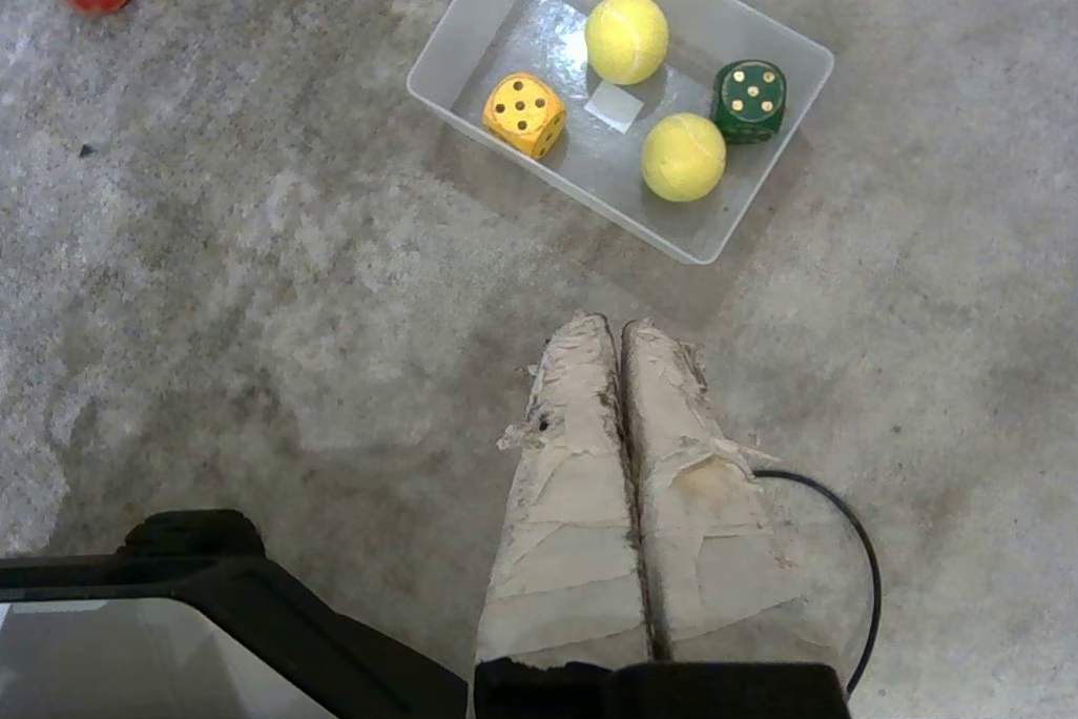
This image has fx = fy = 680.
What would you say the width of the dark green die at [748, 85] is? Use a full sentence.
From the image, the width of the dark green die at [748, 85] is estimated at 0.053 metres.
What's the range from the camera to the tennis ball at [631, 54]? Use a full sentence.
From the viewpoint of this photo, the tennis ball at [631, 54] is 0.509 metres away.
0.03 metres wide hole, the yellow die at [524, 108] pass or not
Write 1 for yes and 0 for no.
0
